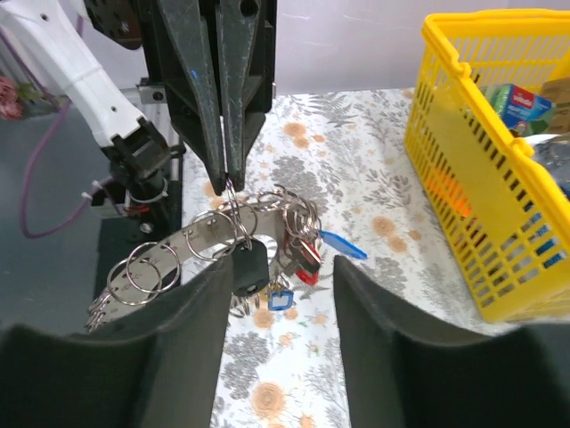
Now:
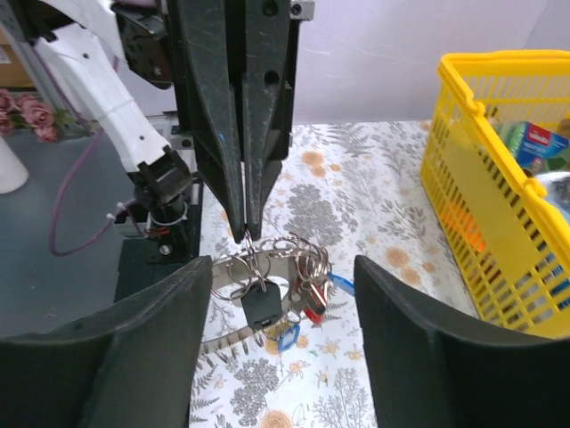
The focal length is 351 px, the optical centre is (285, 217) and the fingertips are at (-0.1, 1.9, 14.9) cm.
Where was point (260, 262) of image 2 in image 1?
[245, 218]
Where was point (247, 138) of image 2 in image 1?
[223, 75]
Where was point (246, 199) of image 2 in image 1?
[225, 144]
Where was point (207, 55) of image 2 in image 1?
out of view
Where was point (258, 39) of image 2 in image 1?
out of view
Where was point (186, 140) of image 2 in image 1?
[157, 92]
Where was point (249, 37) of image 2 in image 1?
out of view
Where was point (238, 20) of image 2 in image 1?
out of view
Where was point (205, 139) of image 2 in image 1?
[178, 86]
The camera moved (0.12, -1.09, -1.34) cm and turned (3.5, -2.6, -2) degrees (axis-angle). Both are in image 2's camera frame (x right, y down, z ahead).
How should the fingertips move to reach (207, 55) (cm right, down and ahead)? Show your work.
Same point in image 1: out of view, so can't triangulate
Estimated depth ≈ 16.8 cm
Right of the camera = (x - centre x) · depth / focal length = (207 - 285) · 16.8 / 351 = -3.7 cm
Down from the camera = (y - centre y) · depth / focal length = (55 - 217) · 16.8 / 351 = -7.8 cm
Offset = (right, down, depth) - fingertips = (-3.7, -7.8, 16.8) - (-0.1, 1.9, 14.9) = (-3.6, -9.7, 1.9) cm
Between the fingers? no
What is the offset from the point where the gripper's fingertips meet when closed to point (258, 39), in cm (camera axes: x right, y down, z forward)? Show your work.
Same point in image 1: out of view, so can't triangulate
Estimated depth ≈ 17.1 cm
Right of the camera = (x - centre x) · depth / focal length = (258 - 285) · 17.1 / 351 = -1.3 cm
Down from the camera = (y - centre y) · depth / focal length = (39 - 217) · 17.1 / 351 = -8.7 cm
Offset = (right, down, depth) - fingertips = (-1.3, -8.7, 17.1) - (-0.1, 1.9, 14.9) = (-1.2, -10.6, 2.2) cm
Between the fingers? no
